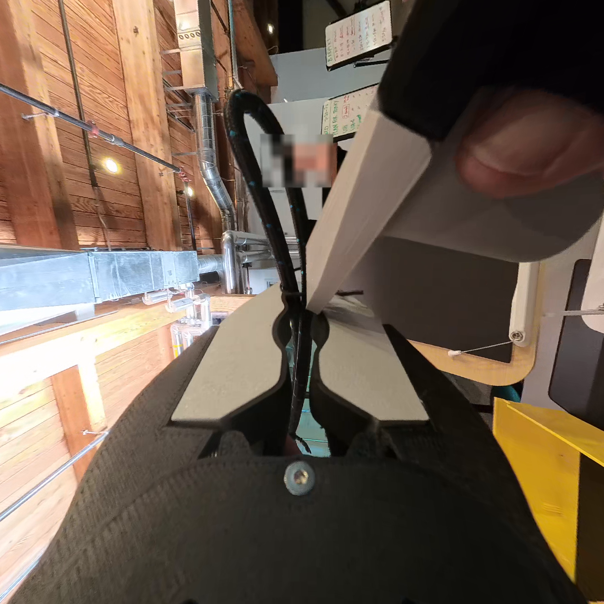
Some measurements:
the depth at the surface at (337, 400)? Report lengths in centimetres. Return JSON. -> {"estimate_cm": 6.7}
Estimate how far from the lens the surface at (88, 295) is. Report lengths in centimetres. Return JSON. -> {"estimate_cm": 150.3}
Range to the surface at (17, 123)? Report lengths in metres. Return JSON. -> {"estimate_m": 1.641}
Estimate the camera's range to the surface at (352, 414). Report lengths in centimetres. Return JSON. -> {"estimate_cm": 6.5}
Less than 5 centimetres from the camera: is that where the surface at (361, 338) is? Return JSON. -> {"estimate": false}
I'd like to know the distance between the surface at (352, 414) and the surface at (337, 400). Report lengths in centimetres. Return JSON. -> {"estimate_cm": 0.5}
